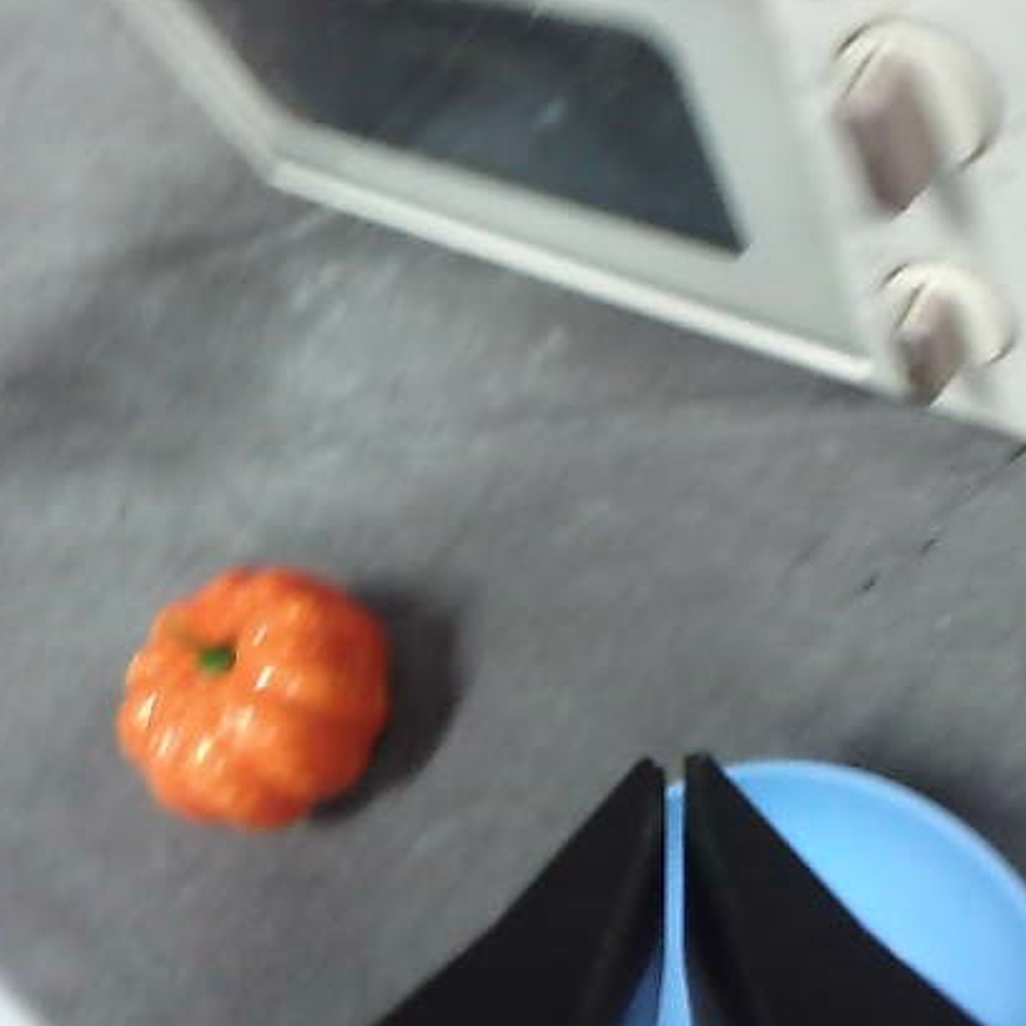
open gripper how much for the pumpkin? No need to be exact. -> 79 millimeters.
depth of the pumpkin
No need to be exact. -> 340 millimeters.
